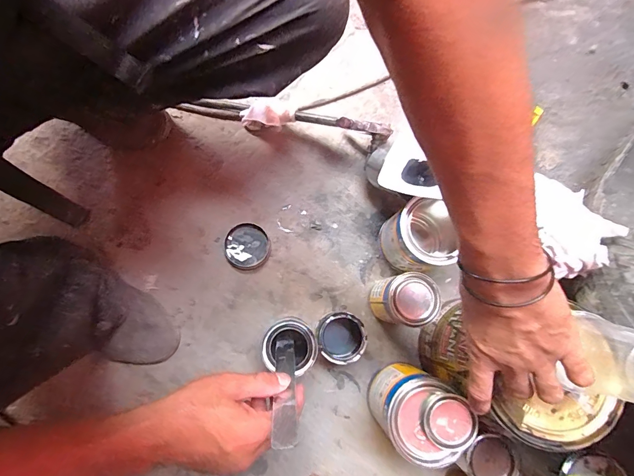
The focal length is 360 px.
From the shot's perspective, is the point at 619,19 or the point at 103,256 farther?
the point at 619,19

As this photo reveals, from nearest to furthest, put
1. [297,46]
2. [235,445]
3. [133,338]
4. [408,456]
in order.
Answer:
[235,445]
[297,46]
[408,456]
[133,338]

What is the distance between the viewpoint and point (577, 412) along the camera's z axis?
0.400 meters

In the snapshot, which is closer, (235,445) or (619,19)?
(235,445)

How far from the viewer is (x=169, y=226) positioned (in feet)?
2.018

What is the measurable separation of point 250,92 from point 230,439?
1.158ft

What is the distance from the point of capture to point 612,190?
56.8 centimetres

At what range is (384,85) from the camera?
0.697 metres

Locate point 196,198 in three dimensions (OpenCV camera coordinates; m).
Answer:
(-0.212, -0.069, 0.623)

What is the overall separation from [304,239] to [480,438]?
0.385m

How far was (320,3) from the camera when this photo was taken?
0.349 meters

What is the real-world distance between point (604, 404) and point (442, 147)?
0.370 metres

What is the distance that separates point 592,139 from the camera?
71.8 centimetres

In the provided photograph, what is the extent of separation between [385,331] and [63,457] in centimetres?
45.6

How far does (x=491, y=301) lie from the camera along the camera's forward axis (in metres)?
0.295

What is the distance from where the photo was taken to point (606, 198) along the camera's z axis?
0.561 meters

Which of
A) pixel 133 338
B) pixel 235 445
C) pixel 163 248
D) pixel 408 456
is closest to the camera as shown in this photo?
pixel 235 445

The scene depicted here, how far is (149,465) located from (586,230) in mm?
570

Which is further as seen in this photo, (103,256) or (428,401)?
(103,256)

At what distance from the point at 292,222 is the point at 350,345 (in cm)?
22.8

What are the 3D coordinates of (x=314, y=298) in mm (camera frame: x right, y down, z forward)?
(-5, 103, 610)

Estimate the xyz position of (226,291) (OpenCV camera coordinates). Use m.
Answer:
(-0.155, 0.091, 0.607)

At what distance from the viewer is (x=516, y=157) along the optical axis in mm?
220
